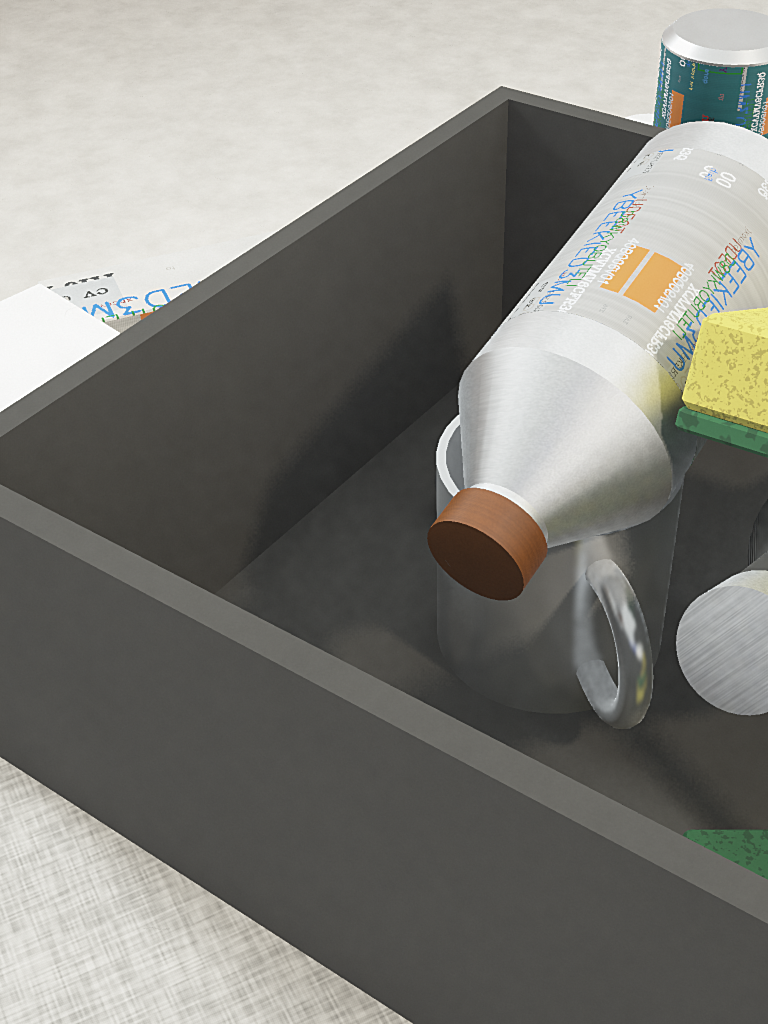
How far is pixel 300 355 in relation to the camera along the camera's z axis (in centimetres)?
50.4

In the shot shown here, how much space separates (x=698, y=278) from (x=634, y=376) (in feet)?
0.138

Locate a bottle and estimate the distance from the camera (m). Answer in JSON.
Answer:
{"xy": [605, 360], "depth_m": 0.376}

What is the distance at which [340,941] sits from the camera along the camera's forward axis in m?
0.385

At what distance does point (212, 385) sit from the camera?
0.468 m

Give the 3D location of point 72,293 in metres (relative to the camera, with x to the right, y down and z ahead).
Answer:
(-0.134, -0.094, 0.609)

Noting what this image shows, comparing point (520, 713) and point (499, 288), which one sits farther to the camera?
point (499, 288)

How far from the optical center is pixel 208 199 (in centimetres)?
239.2

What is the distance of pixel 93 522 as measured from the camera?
0.443 metres

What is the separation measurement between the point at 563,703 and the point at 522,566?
0.353ft

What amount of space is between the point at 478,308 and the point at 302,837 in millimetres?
299

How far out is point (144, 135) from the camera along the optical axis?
2.589m

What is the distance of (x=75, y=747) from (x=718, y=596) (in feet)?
0.666

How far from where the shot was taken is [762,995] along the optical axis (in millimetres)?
283

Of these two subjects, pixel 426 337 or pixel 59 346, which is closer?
pixel 59 346

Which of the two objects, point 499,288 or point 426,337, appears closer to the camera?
point 426,337

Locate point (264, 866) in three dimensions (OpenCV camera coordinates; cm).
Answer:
(-3.3, 9.7, 38.8)

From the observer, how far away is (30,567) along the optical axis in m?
0.374
